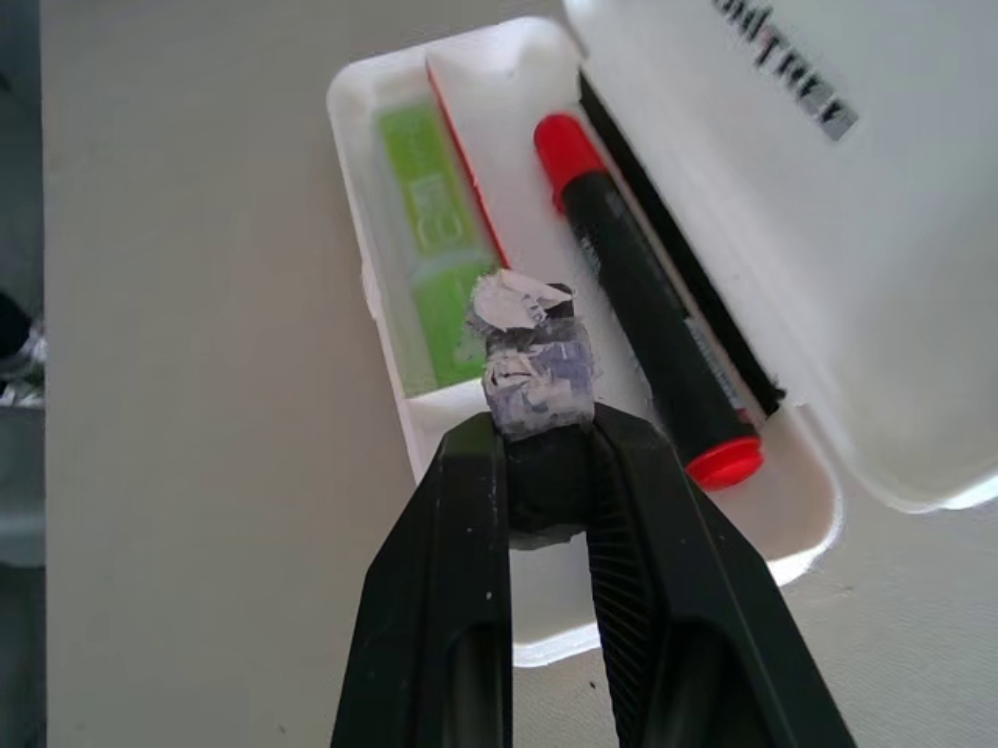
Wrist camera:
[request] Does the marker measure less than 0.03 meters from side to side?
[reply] Yes.
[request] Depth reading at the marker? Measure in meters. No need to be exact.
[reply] 0.13 meters.
